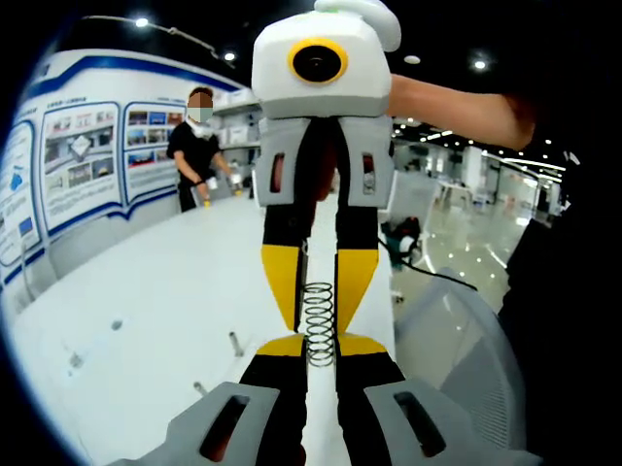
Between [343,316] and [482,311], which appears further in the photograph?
[482,311]

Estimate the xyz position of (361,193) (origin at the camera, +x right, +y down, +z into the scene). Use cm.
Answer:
(2.4, -2.3, 10.2)

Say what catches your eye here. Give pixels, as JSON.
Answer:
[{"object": "single spring", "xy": [319, 316]}]

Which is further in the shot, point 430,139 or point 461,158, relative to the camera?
point 430,139

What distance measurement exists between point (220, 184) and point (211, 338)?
1483 mm

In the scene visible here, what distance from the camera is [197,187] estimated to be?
1254 mm

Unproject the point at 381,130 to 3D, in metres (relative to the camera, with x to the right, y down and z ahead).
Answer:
(0.039, -0.063, 0.105)

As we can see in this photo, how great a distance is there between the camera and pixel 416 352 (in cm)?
30.5

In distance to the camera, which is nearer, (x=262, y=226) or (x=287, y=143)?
(x=287, y=143)

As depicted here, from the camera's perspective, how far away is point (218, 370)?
269 millimetres

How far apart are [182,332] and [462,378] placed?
0.510 meters

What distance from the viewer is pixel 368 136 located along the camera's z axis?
105mm

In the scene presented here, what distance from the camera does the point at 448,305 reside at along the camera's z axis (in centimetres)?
29.2

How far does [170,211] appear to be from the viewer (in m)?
2.106

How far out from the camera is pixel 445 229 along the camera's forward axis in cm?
362.0

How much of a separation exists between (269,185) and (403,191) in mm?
1342

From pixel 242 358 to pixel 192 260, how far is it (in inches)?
17.19

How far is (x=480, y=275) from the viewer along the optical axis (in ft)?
7.471
